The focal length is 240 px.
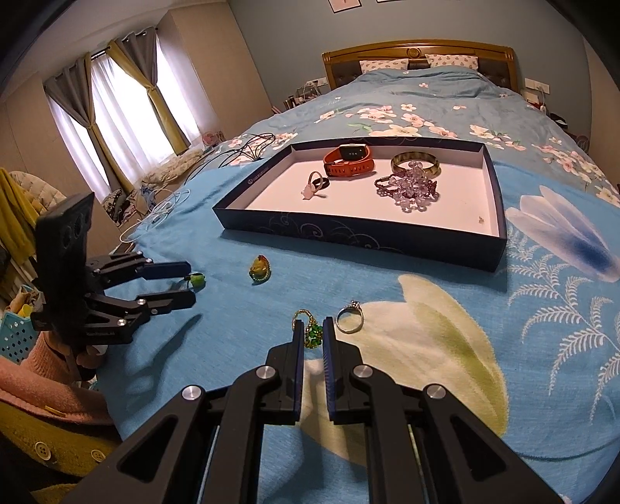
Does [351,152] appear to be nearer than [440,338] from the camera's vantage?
No

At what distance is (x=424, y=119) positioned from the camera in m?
0.615

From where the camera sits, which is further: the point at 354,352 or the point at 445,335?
the point at 445,335

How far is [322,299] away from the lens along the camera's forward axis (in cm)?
17.1

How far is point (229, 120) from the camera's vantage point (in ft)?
7.027

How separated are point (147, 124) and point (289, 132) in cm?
199.6

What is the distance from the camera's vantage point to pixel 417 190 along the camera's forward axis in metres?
0.214

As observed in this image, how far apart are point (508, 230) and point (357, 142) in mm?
233

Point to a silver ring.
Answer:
(349, 316)

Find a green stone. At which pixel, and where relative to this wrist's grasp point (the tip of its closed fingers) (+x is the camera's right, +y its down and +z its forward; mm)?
(312, 335), offset (0, 0, -4)

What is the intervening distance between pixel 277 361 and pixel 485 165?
0.960 ft

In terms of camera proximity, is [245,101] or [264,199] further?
[245,101]

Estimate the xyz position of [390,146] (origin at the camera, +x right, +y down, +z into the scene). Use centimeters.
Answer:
(10.7, -16.6, 28.0)

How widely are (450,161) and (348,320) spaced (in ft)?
0.805

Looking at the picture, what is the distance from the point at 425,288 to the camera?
0.149 m

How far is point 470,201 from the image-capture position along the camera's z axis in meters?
0.192

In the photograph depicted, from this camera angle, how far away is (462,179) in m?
0.217

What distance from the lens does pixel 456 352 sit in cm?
11.2

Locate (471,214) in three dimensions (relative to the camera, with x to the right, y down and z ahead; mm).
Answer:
(147, -50, 180)

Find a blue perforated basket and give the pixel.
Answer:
(16, 333)
